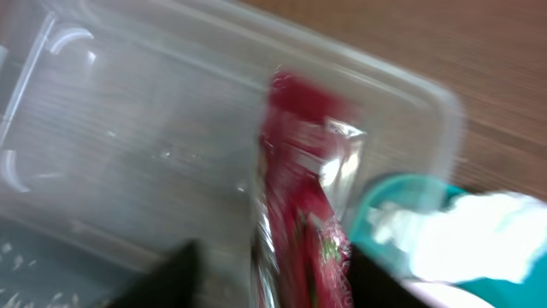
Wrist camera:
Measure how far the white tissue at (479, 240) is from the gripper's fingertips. 0.199 m.
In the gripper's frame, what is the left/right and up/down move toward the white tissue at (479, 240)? Right by 0.158 m, then down by 0.080 m.
